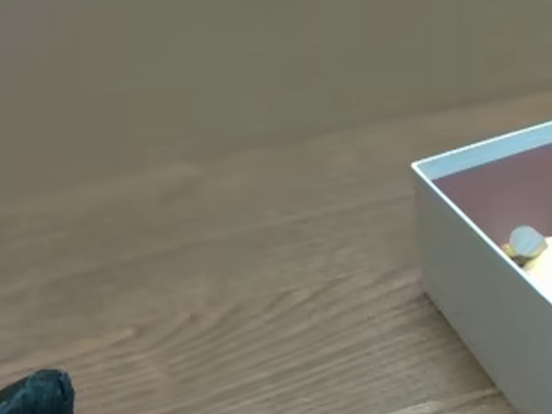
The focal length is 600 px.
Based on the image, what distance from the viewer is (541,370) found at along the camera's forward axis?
236 mm

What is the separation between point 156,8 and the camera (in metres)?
0.551

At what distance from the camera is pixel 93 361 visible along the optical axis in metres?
0.389

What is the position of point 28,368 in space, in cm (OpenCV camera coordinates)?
(-14.9, 9.9, 39.7)

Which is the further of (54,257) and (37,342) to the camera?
(54,257)

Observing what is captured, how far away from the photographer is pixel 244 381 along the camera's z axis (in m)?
0.342

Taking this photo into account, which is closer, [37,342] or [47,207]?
[37,342]

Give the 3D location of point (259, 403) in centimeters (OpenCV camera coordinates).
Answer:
(-0.7, 10.4, 32.5)

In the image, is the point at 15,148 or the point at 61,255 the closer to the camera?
the point at 61,255

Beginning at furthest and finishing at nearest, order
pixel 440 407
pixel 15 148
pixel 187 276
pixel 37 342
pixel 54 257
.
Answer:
pixel 15 148
pixel 54 257
pixel 187 276
pixel 37 342
pixel 440 407

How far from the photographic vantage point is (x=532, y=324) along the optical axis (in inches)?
9.10

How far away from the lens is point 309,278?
0.410 m

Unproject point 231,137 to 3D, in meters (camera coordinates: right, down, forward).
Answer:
(-0.042, -0.069, 0.613)

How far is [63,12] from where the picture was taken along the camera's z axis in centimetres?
54.9

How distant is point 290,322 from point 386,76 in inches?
12.21

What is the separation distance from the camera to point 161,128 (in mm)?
605

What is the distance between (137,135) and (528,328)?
0.455 metres

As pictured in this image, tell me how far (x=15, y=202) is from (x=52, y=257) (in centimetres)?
13.9

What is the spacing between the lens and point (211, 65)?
0.578 m

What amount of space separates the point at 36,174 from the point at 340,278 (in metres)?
0.359

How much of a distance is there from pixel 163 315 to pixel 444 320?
18.4cm

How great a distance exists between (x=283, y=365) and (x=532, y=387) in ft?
0.473

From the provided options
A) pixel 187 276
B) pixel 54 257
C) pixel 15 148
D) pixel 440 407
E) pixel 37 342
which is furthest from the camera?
pixel 15 148
